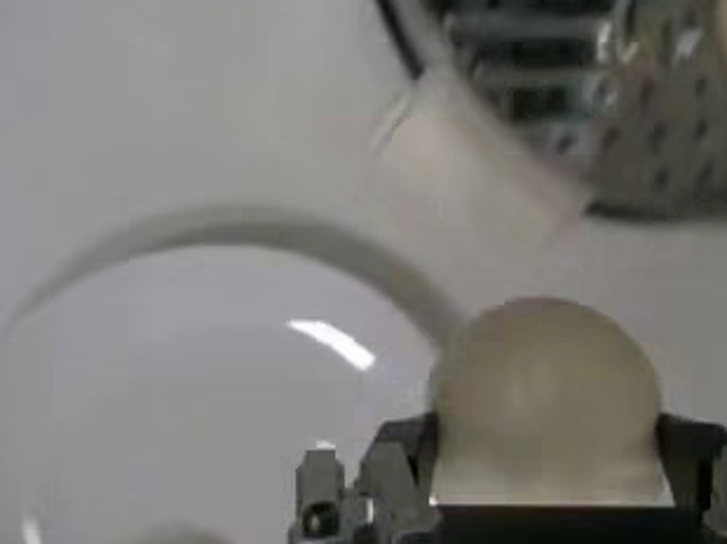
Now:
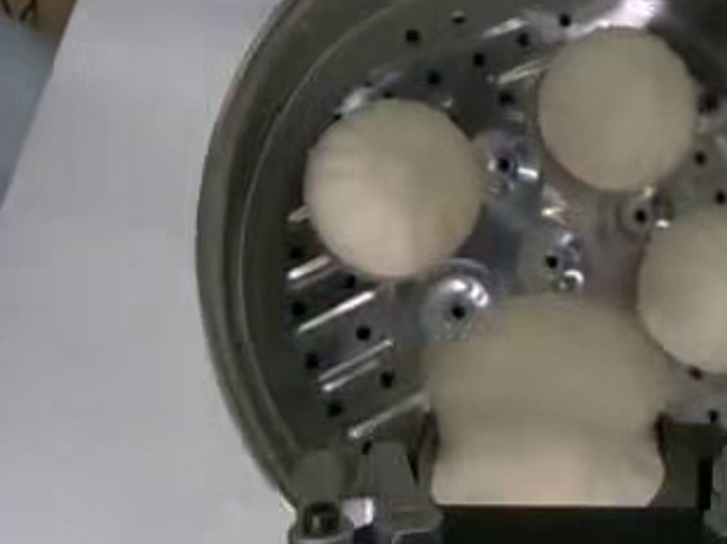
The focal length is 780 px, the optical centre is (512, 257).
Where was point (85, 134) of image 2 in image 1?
out of view
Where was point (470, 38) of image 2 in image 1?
out of view
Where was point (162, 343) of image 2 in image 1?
out of view
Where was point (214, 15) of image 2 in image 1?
out of view
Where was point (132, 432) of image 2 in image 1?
out of view
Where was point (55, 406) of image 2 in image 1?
out of view
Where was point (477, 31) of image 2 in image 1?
out of view
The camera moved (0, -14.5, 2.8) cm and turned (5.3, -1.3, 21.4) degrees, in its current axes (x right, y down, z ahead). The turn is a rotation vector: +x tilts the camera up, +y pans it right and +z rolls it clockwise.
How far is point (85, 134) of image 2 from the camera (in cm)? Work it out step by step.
Same point in image 1: out of view, so can't triangulate
Depth: about 47.5 cm
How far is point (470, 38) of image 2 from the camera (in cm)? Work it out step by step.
Same point in image 1: out of view, so can't triangulate
Depth: about 37.1 cm
